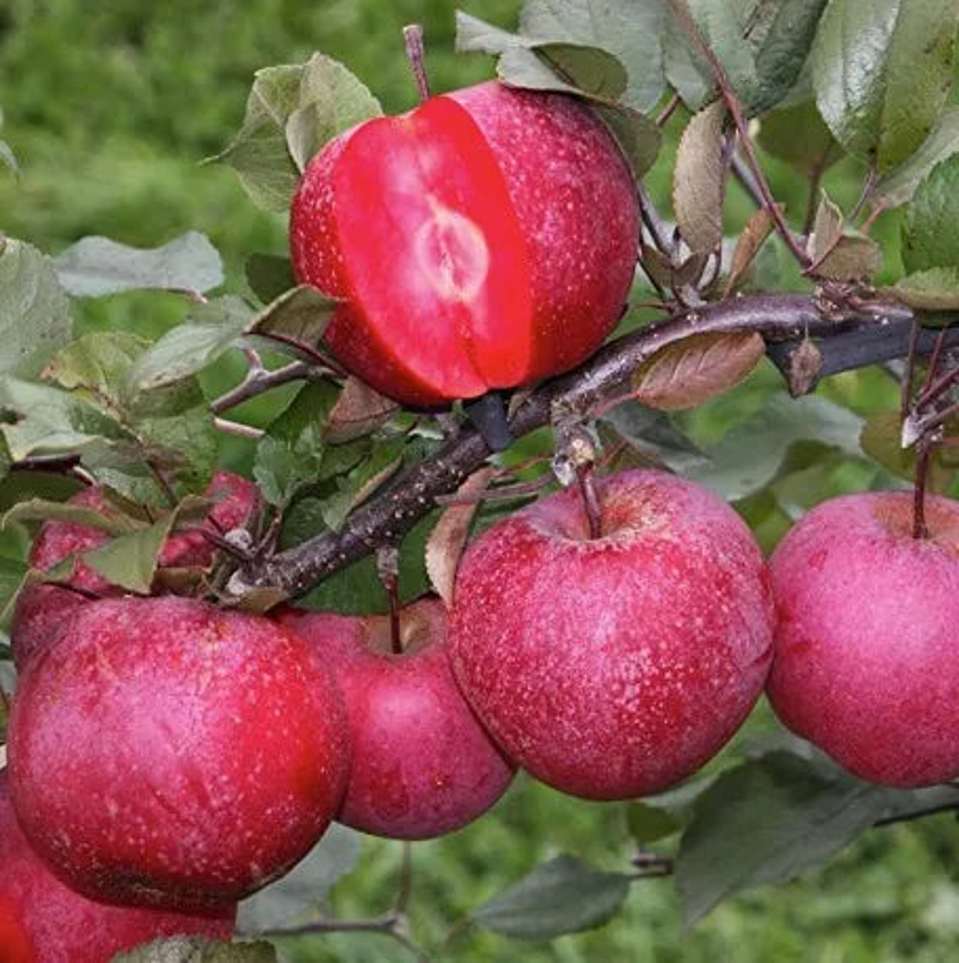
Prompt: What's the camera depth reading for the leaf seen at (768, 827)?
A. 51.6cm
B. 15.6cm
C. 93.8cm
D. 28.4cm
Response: C.

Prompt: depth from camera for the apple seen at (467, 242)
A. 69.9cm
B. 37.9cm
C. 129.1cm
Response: A.

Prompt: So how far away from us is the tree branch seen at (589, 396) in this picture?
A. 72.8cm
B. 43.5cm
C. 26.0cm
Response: A.

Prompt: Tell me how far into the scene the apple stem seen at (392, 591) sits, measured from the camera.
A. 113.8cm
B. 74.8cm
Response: B.

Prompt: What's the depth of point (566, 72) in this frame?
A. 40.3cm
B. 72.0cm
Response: B.

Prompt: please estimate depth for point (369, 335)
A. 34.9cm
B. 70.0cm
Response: B.

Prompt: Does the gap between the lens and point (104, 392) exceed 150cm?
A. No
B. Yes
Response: A.

